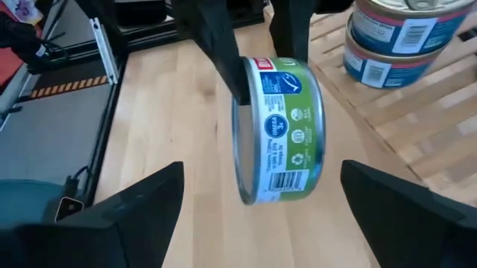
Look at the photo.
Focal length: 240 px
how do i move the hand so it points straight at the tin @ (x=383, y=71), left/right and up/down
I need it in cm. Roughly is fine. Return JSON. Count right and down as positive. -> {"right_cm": 12, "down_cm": -3}
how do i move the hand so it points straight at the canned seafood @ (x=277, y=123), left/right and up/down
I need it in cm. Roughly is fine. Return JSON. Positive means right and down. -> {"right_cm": 1, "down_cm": -2}
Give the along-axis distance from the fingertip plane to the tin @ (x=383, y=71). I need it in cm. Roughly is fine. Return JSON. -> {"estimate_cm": 13}
